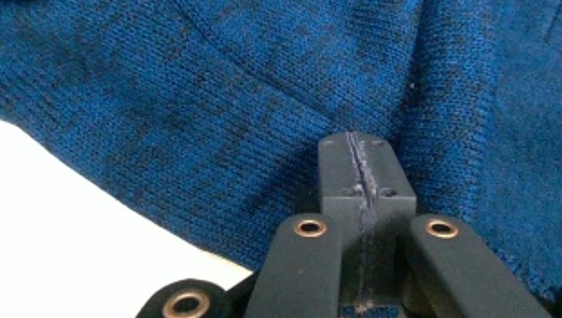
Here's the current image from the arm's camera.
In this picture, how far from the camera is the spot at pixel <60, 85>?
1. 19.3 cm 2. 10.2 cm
2
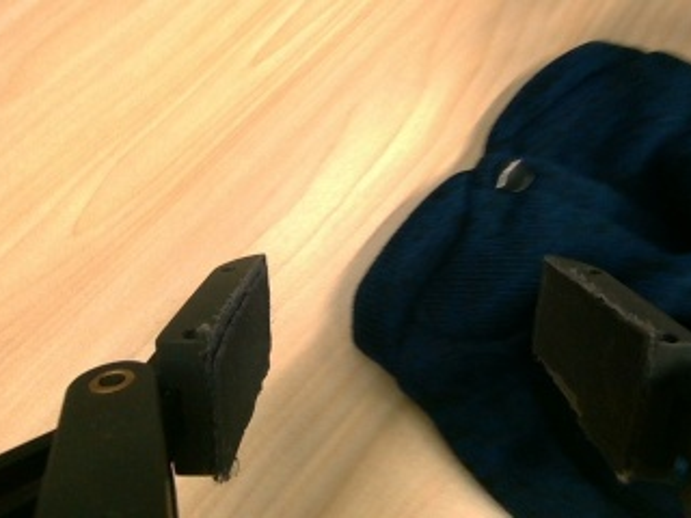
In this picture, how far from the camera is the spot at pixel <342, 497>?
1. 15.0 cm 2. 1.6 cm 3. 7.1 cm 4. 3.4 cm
1
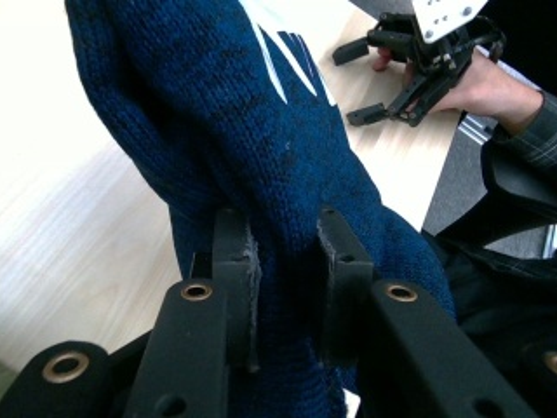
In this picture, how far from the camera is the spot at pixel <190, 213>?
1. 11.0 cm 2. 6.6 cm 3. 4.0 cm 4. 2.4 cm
1
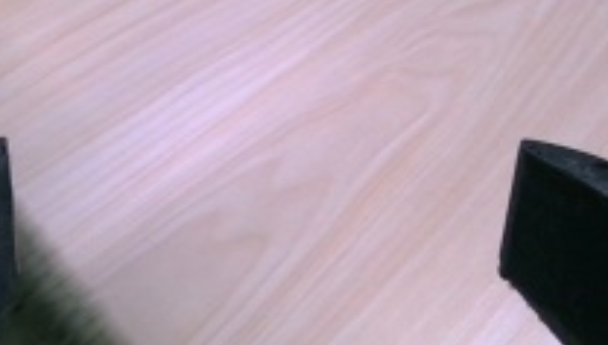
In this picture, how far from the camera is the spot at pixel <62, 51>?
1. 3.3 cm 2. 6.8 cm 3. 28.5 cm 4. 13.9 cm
3
